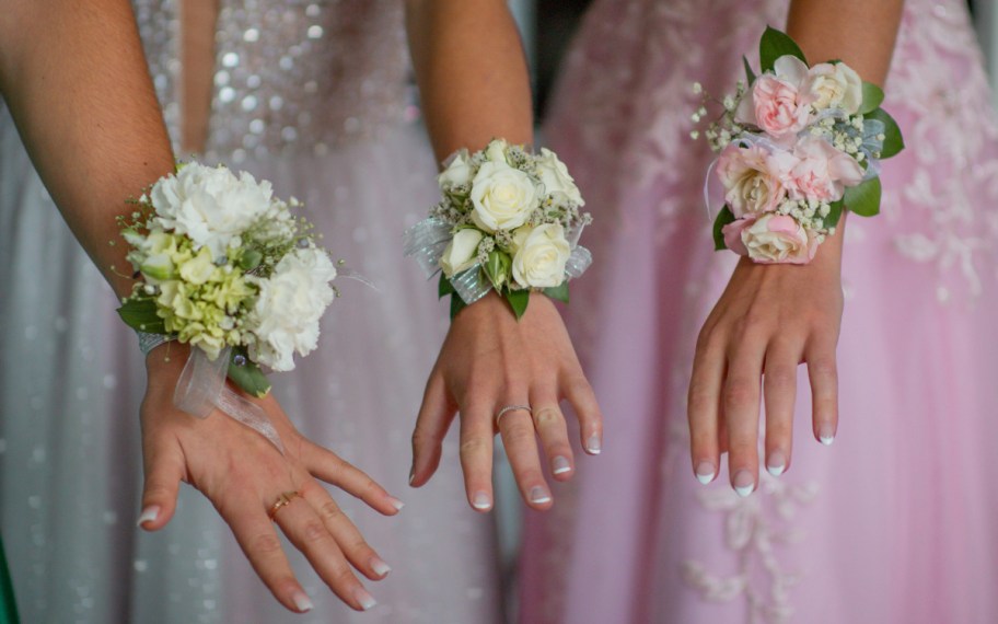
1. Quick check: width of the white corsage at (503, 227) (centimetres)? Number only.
11.3
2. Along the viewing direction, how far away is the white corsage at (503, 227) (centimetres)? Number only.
97.3
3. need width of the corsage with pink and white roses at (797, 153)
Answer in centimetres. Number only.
11.7
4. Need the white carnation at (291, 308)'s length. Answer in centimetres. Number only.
7.1
